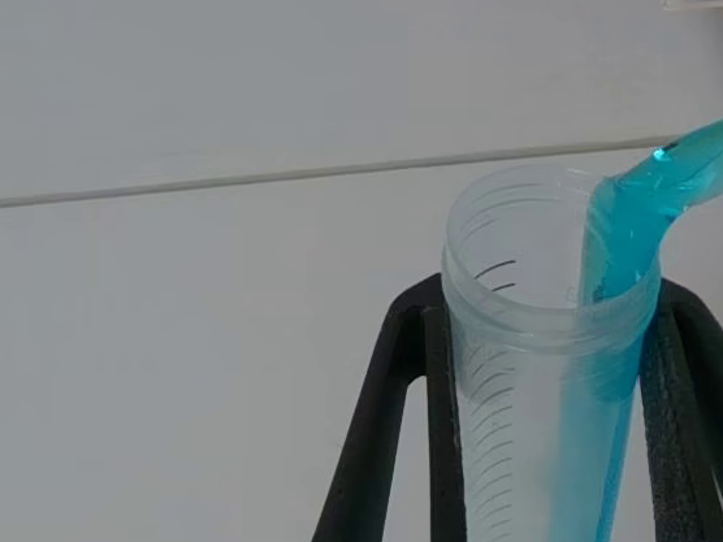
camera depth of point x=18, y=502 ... 15.6 inches
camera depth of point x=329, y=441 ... 15.1 inches
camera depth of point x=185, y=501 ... 15.0 inches
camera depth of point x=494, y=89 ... 18.0 inches
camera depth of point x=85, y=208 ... 18.0 inches
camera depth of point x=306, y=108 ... 18.4 inches
